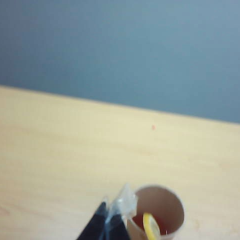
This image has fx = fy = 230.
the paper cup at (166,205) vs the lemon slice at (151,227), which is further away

paper cup

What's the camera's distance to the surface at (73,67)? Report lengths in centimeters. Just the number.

76.4

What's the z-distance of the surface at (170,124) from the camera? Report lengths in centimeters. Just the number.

61.0

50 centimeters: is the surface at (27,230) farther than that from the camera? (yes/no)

No.

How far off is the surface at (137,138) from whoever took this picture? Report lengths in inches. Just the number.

21.4

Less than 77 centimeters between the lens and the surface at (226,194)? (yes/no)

Yes.

